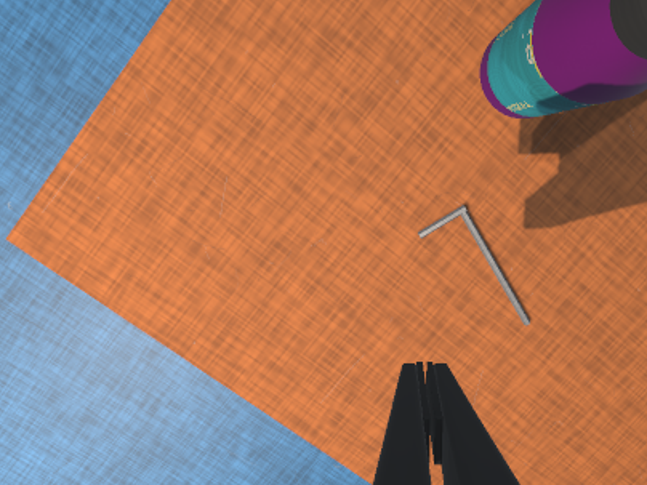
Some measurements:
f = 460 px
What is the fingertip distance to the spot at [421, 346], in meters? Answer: around 0.112 meters
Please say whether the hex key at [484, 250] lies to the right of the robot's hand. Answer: yes
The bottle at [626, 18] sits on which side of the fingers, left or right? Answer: right
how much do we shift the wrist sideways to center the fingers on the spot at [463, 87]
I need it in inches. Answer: right 1.0 inches
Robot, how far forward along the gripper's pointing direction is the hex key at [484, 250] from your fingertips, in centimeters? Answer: around 10.5 centimeters
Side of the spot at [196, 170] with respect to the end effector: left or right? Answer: left
